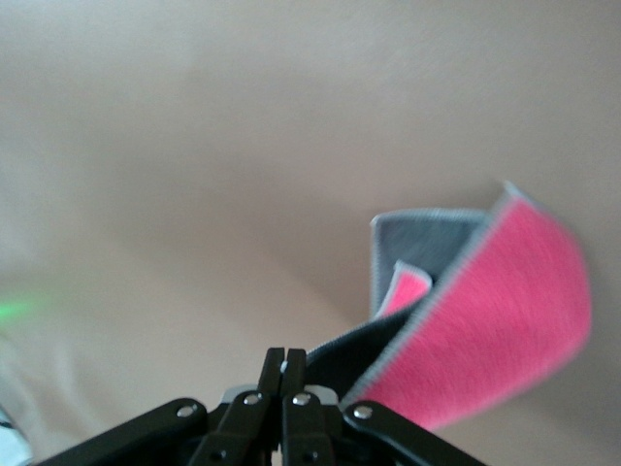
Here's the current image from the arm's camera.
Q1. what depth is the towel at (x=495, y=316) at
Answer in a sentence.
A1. The depth of the towel at (x=495, y=316) is 0.224m.

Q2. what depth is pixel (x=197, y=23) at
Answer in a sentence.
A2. The depth of pixel (x=197, y=23) is 0.352m.

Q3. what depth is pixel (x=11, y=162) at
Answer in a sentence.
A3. The depth of pixel (x=11, y=162) is 0.581m.

